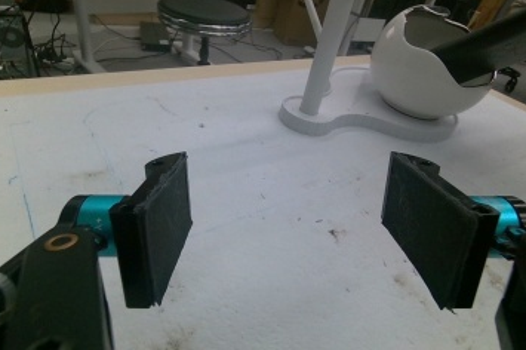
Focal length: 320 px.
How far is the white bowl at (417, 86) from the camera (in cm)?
34.9
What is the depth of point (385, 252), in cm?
22.5
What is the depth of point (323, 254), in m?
0.214
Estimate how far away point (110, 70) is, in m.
1.689
